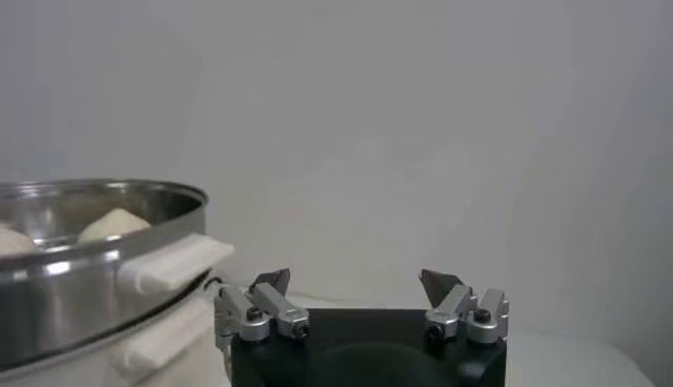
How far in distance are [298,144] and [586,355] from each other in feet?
1.719

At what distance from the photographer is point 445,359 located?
0.437 ft

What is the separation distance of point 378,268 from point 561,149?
317 mm

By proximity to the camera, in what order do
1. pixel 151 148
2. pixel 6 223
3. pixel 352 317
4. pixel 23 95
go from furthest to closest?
pixel 23 95 → pixel 151 148 → pixel 6 223 → pixel 352 317

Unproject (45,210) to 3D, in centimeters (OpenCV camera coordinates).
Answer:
(-36.9, 2.0, 42.7)

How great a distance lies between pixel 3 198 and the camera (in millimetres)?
401

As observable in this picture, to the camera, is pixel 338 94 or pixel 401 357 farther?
pixel 338 94

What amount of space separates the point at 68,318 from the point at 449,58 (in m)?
0.501

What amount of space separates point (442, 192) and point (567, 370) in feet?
0.931

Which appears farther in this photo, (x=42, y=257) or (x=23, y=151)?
(x=23, y=151)

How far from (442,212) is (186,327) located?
37.8 cm

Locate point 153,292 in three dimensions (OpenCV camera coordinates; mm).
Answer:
(-135, 70, 246)

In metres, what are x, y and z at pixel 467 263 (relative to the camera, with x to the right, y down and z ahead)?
(0.195, 0.105, 0.527)

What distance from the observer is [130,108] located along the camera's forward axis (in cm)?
64.0

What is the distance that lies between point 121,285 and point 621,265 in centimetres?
59.7

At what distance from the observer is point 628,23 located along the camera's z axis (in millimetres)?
422

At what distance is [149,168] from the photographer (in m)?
0.652

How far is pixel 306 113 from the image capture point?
55.0 cm

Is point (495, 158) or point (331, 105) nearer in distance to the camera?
point (495, 158)

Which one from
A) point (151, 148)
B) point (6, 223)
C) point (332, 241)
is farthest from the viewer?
point (151, 148)

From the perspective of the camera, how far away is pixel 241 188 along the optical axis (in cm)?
60.5

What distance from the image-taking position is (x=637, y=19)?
42.0 cm

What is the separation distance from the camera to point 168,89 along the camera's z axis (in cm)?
61.2
